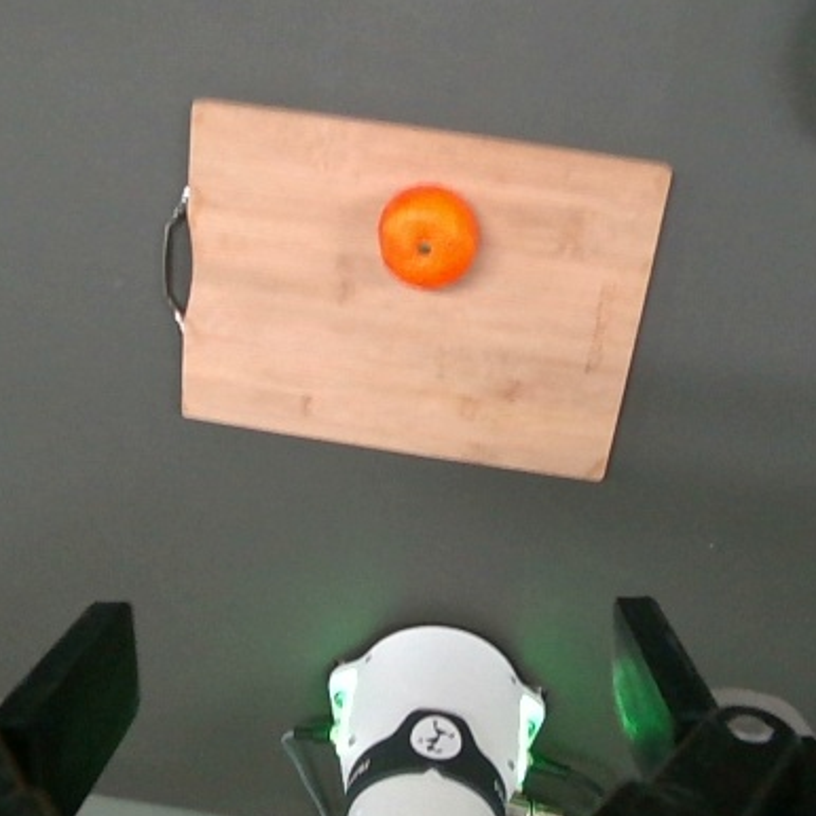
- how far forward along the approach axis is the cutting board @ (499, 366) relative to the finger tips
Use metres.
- 0.439 metres.
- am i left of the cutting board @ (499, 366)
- Yes.
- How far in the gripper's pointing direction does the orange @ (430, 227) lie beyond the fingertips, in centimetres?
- 36.1 centimetres.
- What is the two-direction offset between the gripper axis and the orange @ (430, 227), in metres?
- Right by 0.010 metres; up by 0.104 metres.
